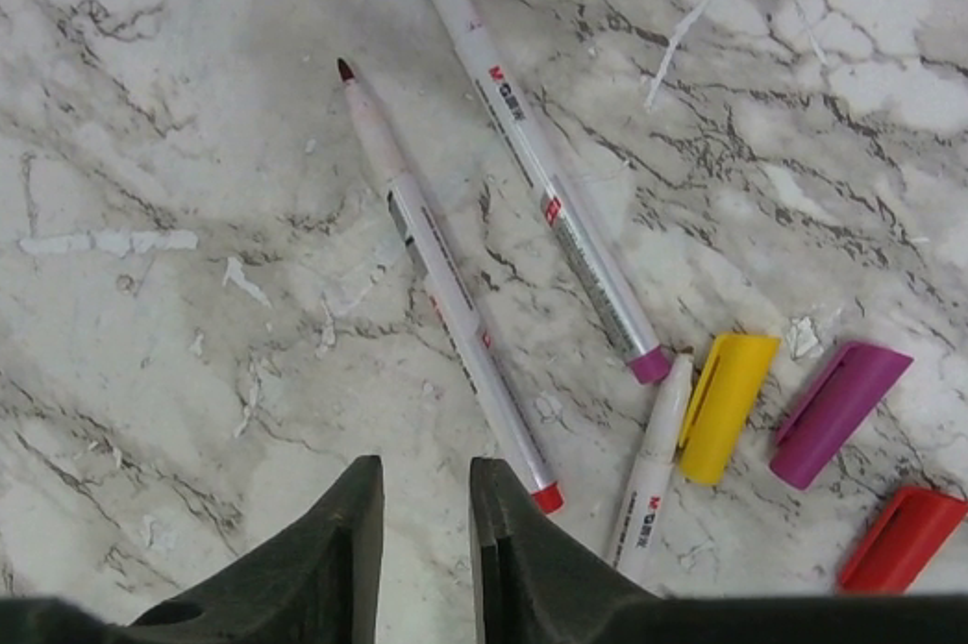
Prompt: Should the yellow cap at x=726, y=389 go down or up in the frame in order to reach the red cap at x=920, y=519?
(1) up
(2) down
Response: (2) down

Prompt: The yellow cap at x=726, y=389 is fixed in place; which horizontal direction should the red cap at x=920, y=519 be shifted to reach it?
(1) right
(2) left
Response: (2) left

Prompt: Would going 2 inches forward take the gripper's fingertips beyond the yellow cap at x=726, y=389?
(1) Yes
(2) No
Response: (1) Yes

